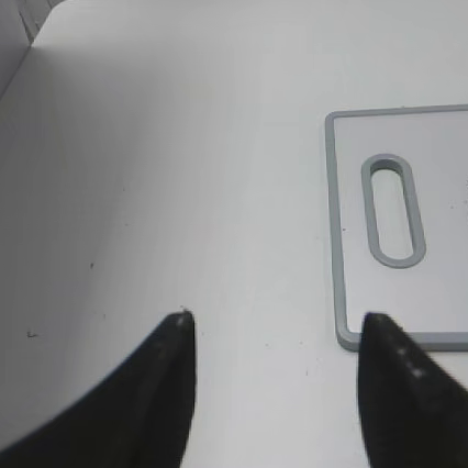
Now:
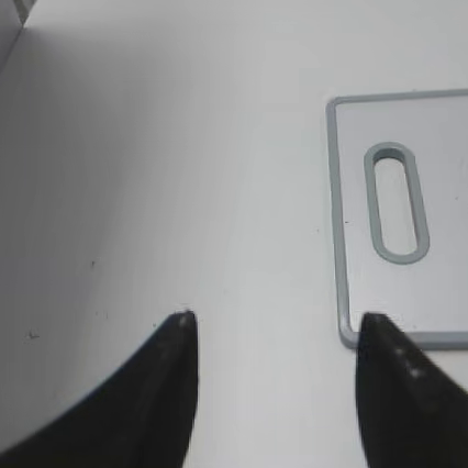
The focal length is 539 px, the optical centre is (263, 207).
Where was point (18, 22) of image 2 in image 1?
[26, 40]
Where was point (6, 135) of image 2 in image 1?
[10, 146]
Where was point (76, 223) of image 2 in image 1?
[77, 229]
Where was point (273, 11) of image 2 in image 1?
[273, 33]
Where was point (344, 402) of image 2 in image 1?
[341, 403]
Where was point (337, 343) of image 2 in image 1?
[335, 346]
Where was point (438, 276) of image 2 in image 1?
[435, 280]
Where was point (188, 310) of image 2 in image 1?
[186, 310]
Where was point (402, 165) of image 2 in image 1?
[399, 176]
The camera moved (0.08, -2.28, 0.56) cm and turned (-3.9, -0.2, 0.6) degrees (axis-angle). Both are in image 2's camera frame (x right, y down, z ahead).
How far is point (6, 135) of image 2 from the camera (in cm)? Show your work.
In image 1: (10, 146)
Lens distortion: small
Corrected for the turn = (10, 146) rotated by (3.9, 0.2, -0.6) degrees = (9, 111)
Shift in y = 111 − 135 = -24 px
Pixels from centre = 111 − 207 = -96 px
Depth = (focal length × move down − pixels from centre × move ahead) / shift = (539 × (-2.28) − (-96) × 0.56) / (-24) = (-1228.92 − (-53.76)) / (-24) = -1175.16 / (-24) = 49.0 cm
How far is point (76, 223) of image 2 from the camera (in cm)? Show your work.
In image 1: (77, 229)
Lens distortion: small
Corrected for the turn = (77, 229) rotated by (3.9, 0.2, -0.6) degrees = (79, 194)
Shift in y = 194 − 223 = -29 px
Pixels from centre = 194 − 207 = -13 px
Depth = (focal length × move down − pixels from centre × move ahead) / shift = (539 × (-2.28) − (-13) × 0.56) / (-29) = (-1228.92 − (-7.28)) / (-29) = -1221.64 / (-29) = 42.1 cm
